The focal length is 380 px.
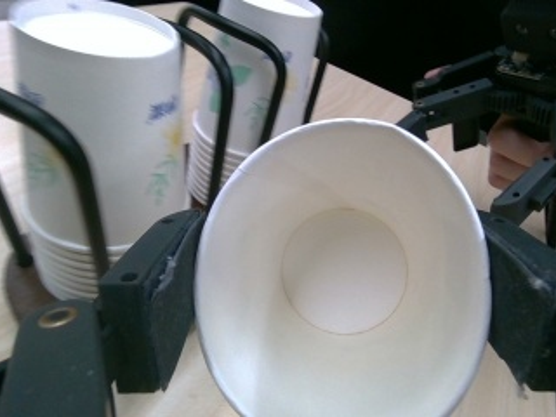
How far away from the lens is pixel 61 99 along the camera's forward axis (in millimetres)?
123

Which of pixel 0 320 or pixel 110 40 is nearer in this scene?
pixel 110 40

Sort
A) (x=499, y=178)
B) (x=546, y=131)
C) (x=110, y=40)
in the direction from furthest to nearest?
1. (x=499, y=178)
2. (x=546, y=131)
3. (x=110, y=40)

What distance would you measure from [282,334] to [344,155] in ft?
0.17

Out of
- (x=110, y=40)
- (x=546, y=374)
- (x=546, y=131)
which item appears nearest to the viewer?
(x=546, y=374)

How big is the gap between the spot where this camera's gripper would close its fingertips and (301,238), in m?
0.007

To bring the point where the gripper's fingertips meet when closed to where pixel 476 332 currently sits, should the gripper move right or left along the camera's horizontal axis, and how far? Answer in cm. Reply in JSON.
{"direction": "right", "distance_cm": 2.7}

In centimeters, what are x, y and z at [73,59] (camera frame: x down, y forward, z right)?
(-4.5, 11.6, -6.2)

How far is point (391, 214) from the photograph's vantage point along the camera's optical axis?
0.10 metres

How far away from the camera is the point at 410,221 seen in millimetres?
94

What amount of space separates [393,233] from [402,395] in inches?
1.59

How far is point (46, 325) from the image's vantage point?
0.212 feet

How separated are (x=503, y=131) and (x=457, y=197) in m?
0.20

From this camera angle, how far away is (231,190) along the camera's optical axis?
89mm

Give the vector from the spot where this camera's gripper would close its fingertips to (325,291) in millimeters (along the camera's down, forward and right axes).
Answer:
(17, 0, 1)

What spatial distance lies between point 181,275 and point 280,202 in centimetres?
3.1

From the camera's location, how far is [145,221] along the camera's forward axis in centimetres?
16.1

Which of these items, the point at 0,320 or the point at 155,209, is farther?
the point at 0,320

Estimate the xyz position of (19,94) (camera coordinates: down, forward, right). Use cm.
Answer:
(-3.8, 12.9, -8.6)

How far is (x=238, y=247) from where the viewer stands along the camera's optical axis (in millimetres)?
97

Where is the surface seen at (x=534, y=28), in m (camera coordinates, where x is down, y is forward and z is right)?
(-0.097, 0.197, 0.139)

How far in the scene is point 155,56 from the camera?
126 mm

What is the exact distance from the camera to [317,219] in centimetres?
10.9

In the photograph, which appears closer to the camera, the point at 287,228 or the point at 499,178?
the point at 287,228

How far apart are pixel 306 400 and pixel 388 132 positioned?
6.4 centimetres

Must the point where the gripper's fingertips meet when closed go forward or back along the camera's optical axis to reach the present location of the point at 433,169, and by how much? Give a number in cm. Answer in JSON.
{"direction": "back", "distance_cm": 3.2}

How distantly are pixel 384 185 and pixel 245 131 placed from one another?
13.8 cm
